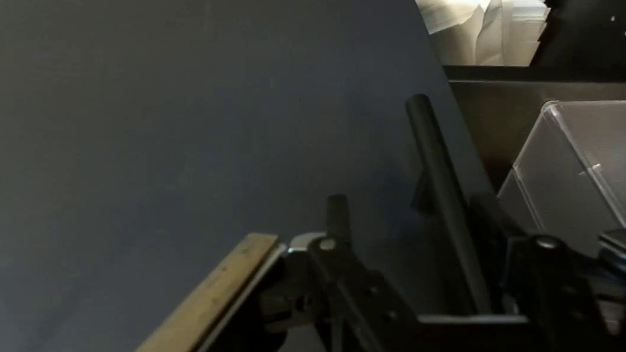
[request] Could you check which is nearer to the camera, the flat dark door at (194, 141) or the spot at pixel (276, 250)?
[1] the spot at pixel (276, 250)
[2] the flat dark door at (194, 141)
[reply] 1
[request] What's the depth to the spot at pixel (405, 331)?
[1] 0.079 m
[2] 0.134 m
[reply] 1
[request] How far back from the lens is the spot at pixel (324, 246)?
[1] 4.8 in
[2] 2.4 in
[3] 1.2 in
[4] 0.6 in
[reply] 1
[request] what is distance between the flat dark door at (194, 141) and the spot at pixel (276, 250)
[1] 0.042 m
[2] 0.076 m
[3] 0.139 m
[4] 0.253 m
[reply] 3
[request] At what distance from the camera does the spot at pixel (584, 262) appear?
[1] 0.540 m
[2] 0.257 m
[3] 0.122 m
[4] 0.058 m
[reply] 3
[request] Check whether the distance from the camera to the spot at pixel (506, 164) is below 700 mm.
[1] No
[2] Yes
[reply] 2
